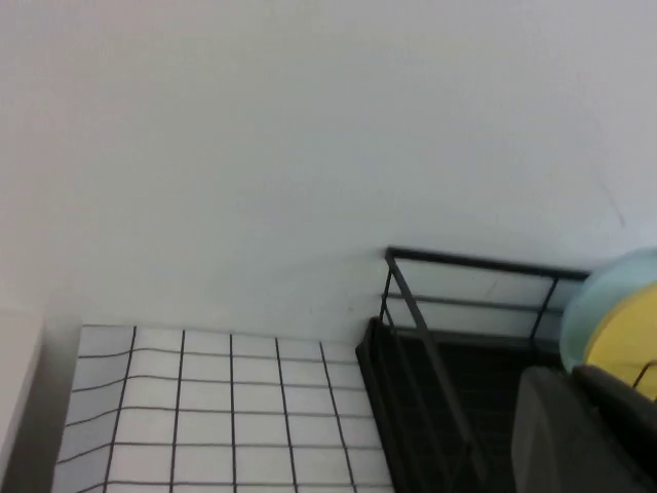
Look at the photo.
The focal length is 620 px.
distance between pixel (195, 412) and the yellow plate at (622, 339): 0.401 m
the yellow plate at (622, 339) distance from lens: 0.599 m
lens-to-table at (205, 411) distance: 0.531 m
